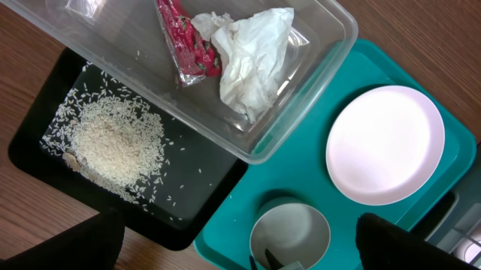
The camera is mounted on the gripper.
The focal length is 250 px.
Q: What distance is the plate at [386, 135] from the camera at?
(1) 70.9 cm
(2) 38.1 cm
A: 2
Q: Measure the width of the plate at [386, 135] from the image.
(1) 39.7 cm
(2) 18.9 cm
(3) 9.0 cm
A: 2
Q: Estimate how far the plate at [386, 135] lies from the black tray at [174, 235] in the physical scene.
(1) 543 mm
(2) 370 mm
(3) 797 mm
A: 2
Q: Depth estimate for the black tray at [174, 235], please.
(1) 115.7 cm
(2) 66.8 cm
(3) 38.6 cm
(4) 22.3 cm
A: 3
